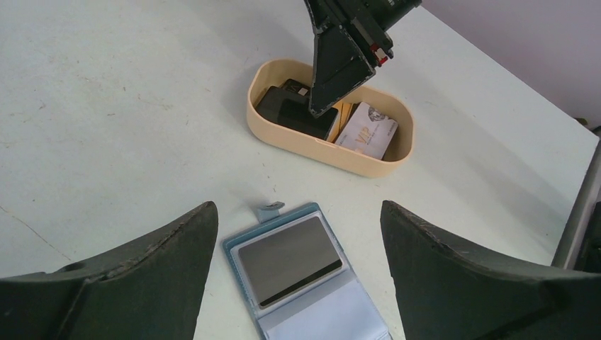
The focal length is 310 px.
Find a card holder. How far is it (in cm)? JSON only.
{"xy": [314, 307], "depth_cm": 26.2}
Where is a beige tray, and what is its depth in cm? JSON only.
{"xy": [278, 70], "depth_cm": 35.6}
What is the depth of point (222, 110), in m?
0.35
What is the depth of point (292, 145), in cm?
32.1
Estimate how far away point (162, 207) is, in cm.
28.4
